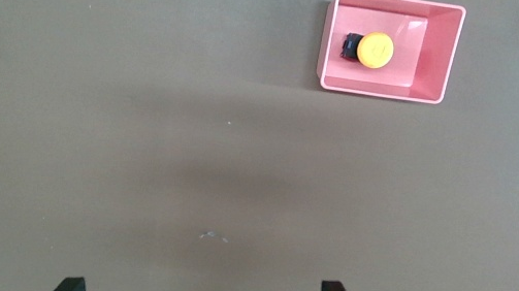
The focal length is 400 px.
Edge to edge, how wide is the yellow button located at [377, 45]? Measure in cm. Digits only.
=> 3.9
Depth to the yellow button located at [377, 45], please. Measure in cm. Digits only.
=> 43.0
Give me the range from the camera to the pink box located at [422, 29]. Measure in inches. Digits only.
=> 19.8
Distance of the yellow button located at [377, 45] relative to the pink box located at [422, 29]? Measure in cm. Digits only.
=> 11.9
